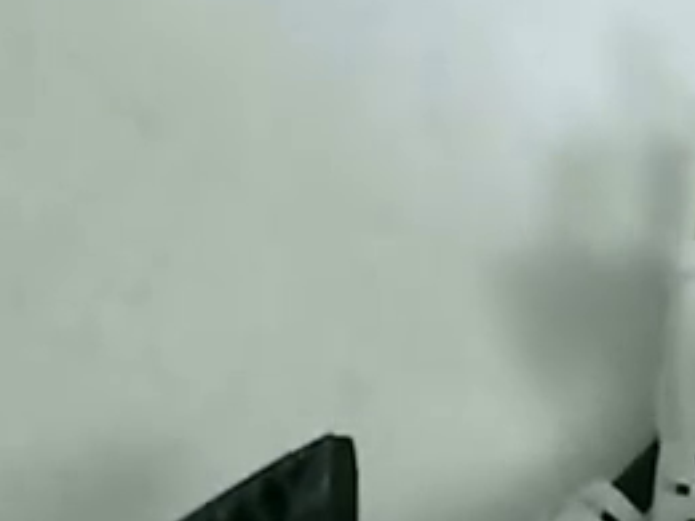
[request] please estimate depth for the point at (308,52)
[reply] The depth is 14.6 centimeters.
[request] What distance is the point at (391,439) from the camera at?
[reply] That's 14.1 centimeters.
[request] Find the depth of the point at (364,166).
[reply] Depth: 14.5 centimeters.
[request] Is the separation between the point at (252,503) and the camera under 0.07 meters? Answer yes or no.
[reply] no
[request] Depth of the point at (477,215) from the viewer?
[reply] Roughly 14.4 centimeters from the viewpoint.
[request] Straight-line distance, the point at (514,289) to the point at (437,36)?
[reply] My estimate is 3.2 centimeters.
